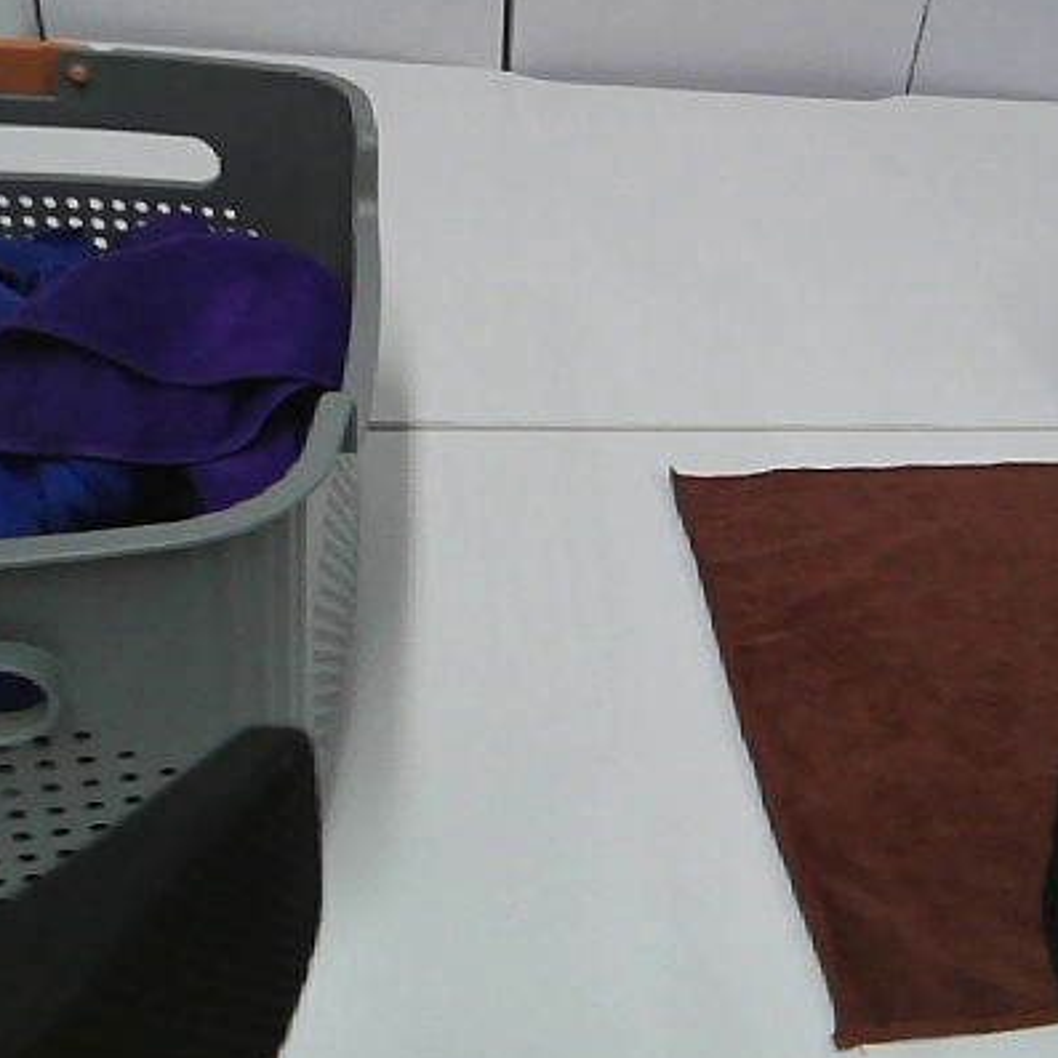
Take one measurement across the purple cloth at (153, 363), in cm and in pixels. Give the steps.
Real span ≈ 10.3 cm
Endpoints: (129, 461), (188, 223)
Apparent span = √((188 − 129)² + (461 − 223)²) = 245 px
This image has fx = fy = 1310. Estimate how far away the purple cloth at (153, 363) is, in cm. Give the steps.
Distance = focal length × real span ÷ apparent span = 1310 × 10.3 ÷ 245 = 55.1 cm
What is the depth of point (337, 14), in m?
1.103
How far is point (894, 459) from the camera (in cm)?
74.9
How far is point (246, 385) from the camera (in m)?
0.548
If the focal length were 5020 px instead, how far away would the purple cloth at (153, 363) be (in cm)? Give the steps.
Distance = focal length × real span ÷ apparent span = 5020 × 10.3 ÷ 245 = 211.0 cm
